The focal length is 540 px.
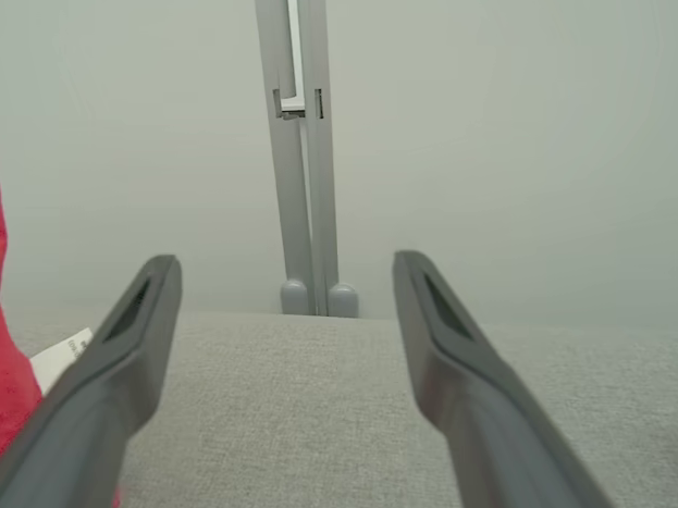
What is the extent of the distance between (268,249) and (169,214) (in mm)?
152

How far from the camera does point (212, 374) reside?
366mm

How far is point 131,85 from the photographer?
67.1 centimetres

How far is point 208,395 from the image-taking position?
0.345 metres

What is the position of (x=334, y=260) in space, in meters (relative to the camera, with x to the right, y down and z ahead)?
(-0.008, 0.009, 0.737)

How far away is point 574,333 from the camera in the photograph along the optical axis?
0.423m

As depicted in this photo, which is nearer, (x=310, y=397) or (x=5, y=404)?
(x=5, y=404)

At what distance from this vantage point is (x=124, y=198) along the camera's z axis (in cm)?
74.5

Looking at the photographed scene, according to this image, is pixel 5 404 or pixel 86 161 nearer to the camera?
pixel 5 404

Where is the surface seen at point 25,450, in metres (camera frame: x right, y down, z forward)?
(-0.039, 0.025, 0.063)

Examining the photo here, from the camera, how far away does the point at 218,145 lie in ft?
2.272

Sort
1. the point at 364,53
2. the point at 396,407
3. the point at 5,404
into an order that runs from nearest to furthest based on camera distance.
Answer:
the point at 5,404
the point at 396,407
the point at 364,53

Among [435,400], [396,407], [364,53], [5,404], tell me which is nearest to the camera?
[435,400]

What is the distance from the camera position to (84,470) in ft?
0.214

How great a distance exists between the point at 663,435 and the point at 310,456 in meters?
0.191

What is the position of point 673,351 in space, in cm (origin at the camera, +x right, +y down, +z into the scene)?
(22.7, 6.7, 39.9)

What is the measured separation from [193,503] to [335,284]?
1.622ft

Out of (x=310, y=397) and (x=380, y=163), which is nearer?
(x=310, y=397)

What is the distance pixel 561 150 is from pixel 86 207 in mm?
641

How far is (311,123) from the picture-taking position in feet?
2.158

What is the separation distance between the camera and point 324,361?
0.384 meters

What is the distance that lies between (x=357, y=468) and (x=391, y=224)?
441 millimetres

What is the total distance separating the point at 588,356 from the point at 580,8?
378 mm
